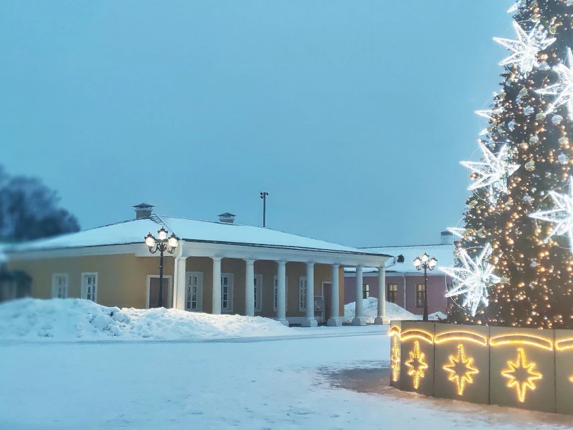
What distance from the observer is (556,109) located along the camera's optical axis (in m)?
10.2

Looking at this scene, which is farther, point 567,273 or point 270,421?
point 567,273

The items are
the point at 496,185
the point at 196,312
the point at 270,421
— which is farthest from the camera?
the point at 196,312

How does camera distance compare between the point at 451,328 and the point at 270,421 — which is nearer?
the point at 270,421

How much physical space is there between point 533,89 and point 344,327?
24.1 metres

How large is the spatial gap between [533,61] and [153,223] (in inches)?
917

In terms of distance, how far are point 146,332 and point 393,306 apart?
2825 cm

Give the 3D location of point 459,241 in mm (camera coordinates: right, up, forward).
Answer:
(3342, -512, 12481)

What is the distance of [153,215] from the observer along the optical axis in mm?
33936

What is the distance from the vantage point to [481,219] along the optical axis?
38.5 ft

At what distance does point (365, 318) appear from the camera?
36758 millimetres

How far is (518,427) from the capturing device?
7.63 meters

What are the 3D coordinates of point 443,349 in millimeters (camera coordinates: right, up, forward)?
(2390, -2056, 9884)

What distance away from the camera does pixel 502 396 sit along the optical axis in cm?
908

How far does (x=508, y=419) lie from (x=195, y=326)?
18.0m

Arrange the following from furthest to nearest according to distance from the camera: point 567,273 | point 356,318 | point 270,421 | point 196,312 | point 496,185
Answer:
point 356,318, point 196,312, point 496,185, point 567,273, point 270,421

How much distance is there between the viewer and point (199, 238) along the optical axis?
29.8m

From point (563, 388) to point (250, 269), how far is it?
23.3 meters

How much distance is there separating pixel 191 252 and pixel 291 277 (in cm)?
857

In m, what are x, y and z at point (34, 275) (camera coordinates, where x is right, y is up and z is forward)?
(-1.15, -0.28, 2.99)

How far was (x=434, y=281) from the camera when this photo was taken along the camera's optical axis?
50.7 meters

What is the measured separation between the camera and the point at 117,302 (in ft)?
96.4

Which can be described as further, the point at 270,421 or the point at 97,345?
the point at 97,345
